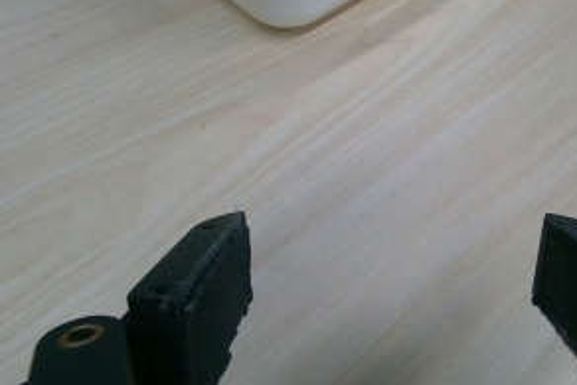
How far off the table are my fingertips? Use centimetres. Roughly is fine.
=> 4 cm
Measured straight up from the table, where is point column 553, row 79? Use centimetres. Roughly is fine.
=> 0 cm
